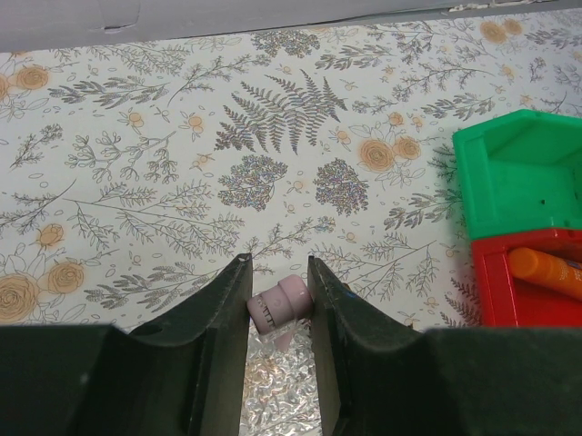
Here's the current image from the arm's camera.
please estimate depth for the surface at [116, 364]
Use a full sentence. The camera sees the surface at [116, 364] at a depth of 0.035 m.
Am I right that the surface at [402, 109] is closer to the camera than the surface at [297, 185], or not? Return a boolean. false
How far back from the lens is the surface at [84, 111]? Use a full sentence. The scene depth at the surface at [84, 111] is 0.340 m.
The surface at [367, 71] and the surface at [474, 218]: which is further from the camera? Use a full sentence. Comparing the surface at [367, 71] with the surface at [474, 218], the object at greater depth is the surface at [367, 71].
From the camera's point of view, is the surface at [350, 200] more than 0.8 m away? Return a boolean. false
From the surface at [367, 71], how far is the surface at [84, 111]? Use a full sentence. A straight line from the surface at [367, 71] to the surface at [84, 111] would be 0.313 m long.
